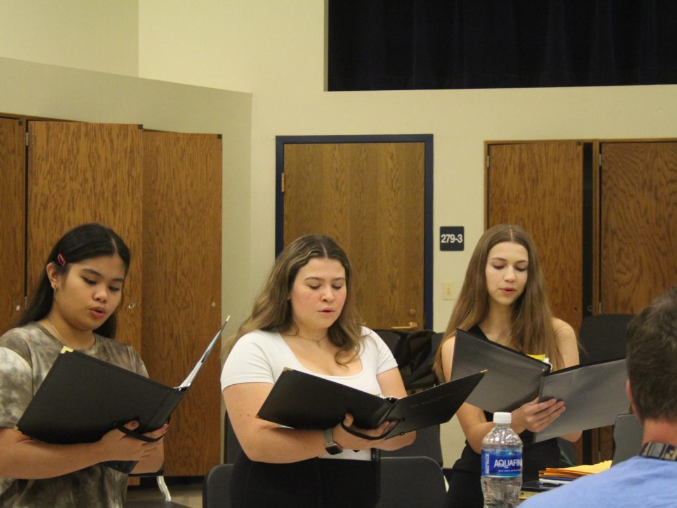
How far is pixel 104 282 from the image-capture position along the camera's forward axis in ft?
7.41

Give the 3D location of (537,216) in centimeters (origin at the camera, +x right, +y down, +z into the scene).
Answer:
(133, -25, 602)

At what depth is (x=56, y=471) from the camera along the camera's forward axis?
202 cm

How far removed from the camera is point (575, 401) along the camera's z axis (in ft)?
8.04

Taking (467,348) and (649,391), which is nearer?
(649,391)

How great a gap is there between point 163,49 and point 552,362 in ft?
15.5

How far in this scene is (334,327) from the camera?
2563mm

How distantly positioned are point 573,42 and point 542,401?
16.6 feet

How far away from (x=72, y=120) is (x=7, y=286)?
1103mm

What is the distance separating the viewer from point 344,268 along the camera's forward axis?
8.37ft

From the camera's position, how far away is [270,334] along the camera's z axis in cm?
244

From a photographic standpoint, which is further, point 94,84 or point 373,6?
point 373,6

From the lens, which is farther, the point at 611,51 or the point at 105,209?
the point at 611,51

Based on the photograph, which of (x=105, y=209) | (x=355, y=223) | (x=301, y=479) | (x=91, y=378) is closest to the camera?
(x=91, y=378)

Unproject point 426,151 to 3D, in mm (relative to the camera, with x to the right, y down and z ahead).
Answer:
(611, -714, 6279)

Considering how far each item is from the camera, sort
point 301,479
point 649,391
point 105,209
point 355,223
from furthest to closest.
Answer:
point 355,223 > point 105,209 > point 301,479 > point 649,391

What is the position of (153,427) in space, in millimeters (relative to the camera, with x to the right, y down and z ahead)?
(-432, 406, 2116)

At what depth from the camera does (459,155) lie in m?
6.25

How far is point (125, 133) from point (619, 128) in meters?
3.25

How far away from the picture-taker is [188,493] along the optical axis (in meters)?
5.71

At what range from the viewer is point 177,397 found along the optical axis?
2076 millimetres

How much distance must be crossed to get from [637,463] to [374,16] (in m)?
6.19

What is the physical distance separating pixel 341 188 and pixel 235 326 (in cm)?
121
